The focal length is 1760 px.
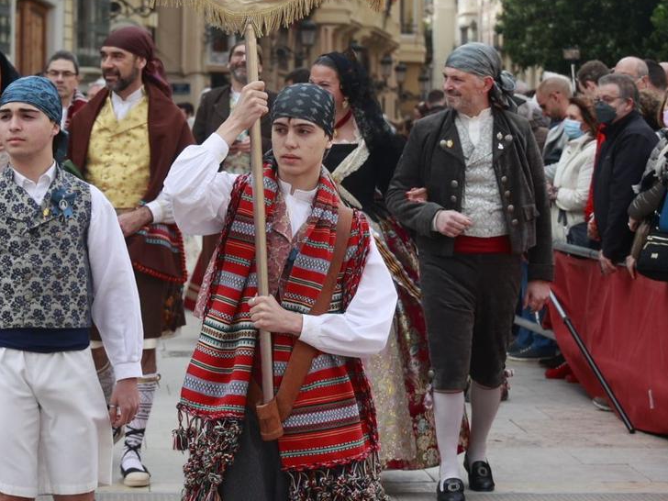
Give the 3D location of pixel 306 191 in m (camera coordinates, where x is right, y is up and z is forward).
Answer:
(-0.08, 0.17, 4.97)

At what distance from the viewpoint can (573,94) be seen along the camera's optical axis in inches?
436

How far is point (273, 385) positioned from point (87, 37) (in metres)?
35.6

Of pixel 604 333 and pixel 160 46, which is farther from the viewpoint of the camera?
pixel 160 46

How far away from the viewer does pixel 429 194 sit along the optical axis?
7526 mm

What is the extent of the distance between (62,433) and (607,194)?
508 cm

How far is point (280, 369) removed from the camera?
479 cm

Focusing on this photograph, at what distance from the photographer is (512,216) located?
7.39 m

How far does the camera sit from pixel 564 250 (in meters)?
11.1

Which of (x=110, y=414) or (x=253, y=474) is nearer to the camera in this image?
(x=253, y=474)

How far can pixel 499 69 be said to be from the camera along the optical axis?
7918 mm

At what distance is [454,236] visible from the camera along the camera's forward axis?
742cm

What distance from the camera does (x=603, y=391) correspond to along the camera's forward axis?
34.0 feet

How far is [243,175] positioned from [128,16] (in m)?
39.1

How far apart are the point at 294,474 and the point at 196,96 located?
131 ft

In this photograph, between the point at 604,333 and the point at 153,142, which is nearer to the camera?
the point at 153,142

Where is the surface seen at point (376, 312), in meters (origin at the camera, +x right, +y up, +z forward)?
(0.12, -0.17, 4.81)

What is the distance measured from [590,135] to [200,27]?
35.1 meters

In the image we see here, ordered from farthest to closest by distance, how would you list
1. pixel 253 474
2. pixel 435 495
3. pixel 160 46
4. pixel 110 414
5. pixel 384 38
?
pixel 384 38 → pixel 160 46 → pixel 435 495 → pixel 110 414 → pixel 253 474

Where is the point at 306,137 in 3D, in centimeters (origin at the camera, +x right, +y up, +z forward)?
(-8, 32, 488)

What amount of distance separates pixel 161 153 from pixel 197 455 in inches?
126

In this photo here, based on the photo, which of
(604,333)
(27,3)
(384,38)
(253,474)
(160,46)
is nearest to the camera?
(253,474)

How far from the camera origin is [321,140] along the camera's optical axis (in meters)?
4.94
